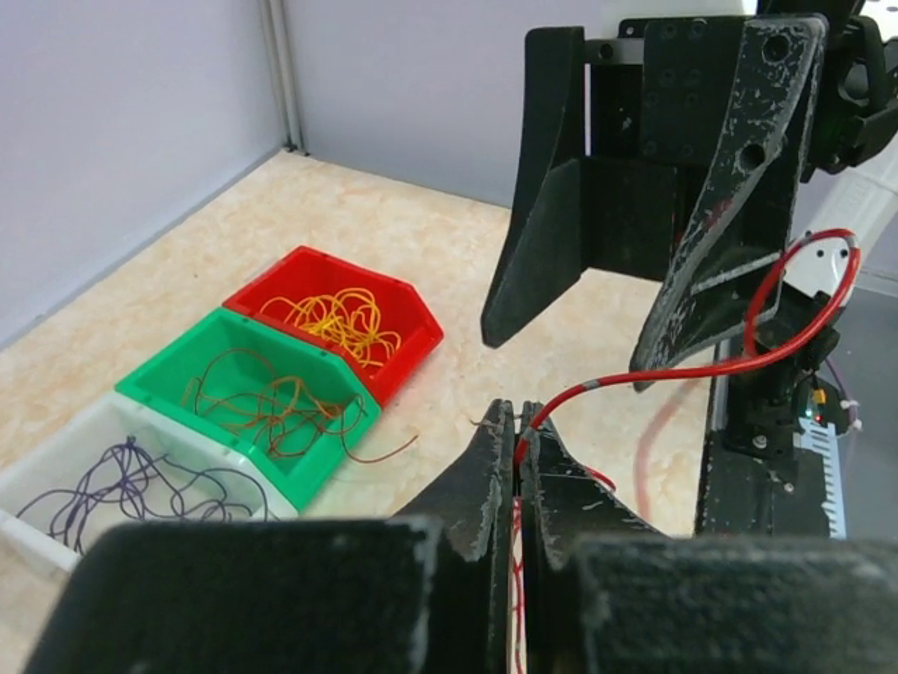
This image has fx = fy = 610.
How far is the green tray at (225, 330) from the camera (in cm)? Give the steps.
True size ≈ 18.3 cm
Edges: (176, 340), (345, 450)
Size in the image = √((345 - 176)² + (450 - 340)²) = 202 px
Depth = focal length · true size / size in the image = 610 · 18.3 / 202 = 55.3 cm
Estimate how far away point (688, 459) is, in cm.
59.8
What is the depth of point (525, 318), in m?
0.232
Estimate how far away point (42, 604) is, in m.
0.441
